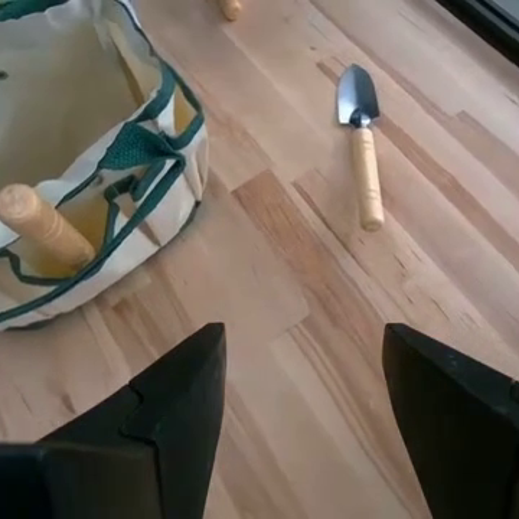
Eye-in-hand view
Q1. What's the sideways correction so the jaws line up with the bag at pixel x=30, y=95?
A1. Should be 0.167 m to the left.

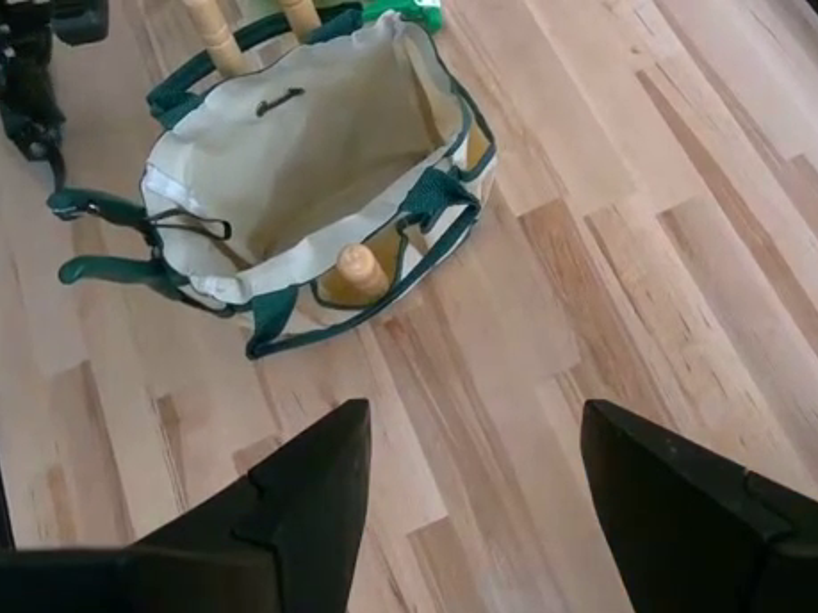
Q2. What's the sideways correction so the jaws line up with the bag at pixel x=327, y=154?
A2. Should be 0.087 m to the left.

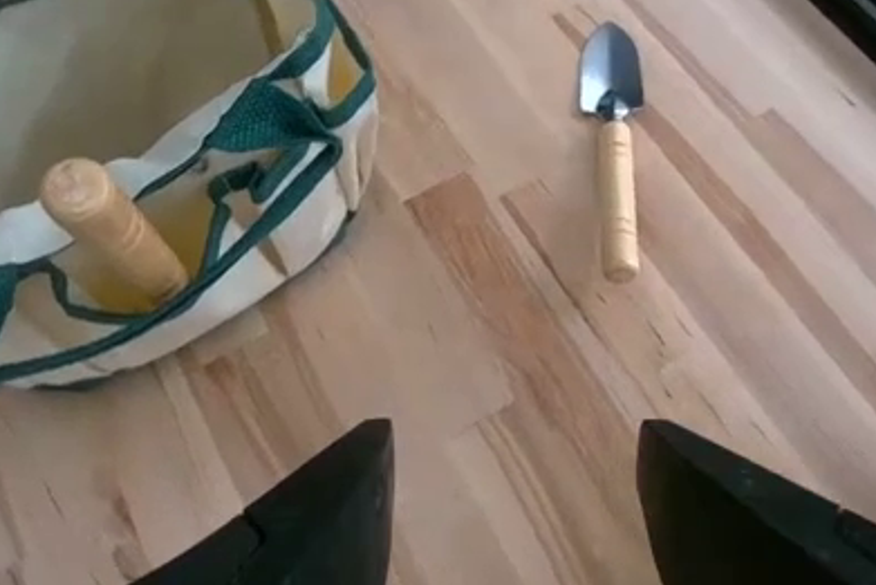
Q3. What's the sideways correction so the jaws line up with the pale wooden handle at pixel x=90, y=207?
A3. Should be 0.096 m to the left.

